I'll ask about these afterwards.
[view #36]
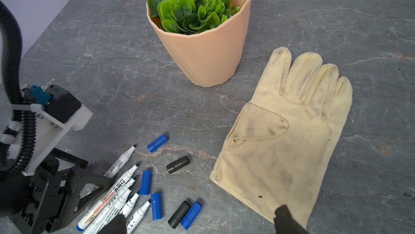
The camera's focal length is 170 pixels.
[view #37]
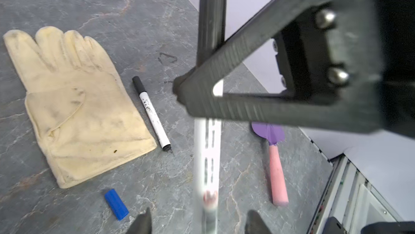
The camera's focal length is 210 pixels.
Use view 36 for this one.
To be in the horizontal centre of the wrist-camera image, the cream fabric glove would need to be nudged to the left.
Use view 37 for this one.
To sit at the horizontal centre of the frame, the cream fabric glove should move right.
